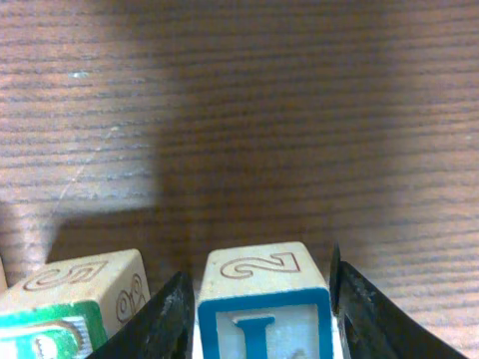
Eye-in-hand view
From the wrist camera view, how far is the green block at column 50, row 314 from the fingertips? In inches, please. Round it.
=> 2
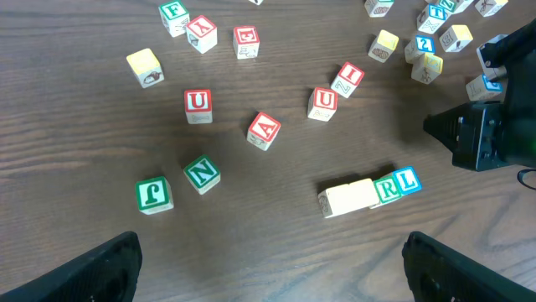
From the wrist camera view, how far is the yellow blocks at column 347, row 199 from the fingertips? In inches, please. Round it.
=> 9
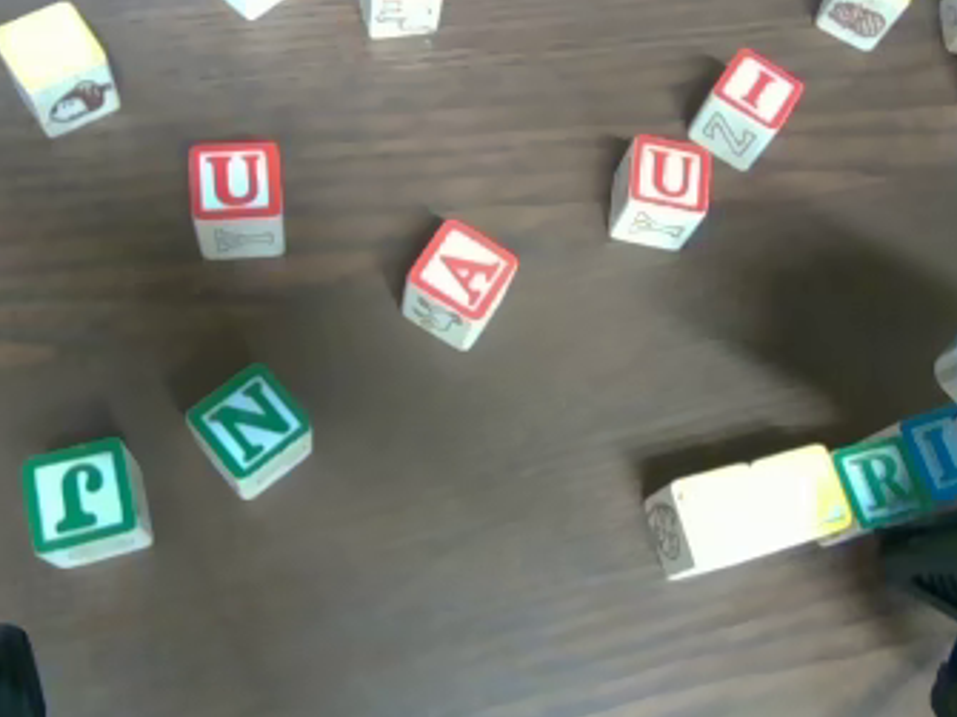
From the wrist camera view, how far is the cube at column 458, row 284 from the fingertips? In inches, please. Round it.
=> 9
